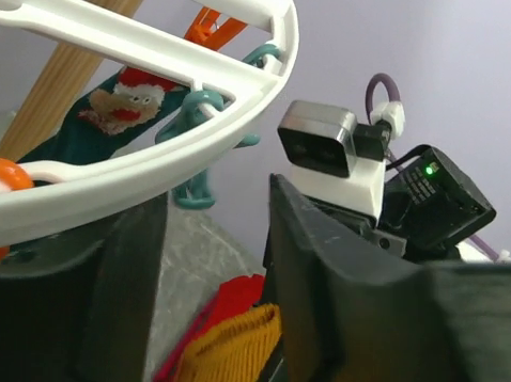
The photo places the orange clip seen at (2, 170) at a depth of 9 centimetres.
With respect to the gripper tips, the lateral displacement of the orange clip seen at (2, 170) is 4 centimetres to the left.
